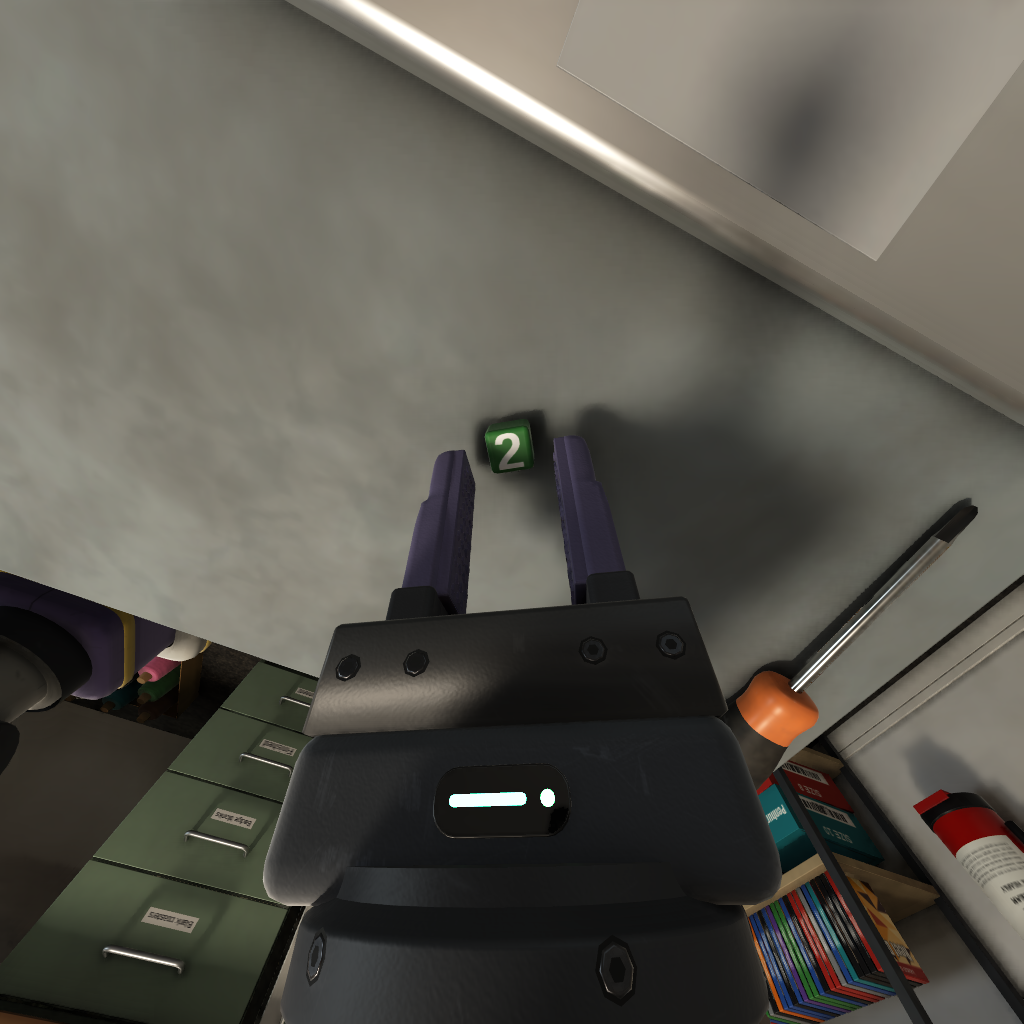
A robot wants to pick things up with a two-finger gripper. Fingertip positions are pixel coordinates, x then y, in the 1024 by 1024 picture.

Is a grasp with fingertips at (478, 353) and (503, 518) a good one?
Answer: Yes

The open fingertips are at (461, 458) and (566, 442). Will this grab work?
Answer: Yes

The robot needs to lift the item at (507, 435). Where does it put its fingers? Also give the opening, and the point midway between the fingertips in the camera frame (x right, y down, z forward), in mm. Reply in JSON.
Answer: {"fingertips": [[463, 450], [561, 431]], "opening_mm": 38, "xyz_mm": [0, -27, 142]}

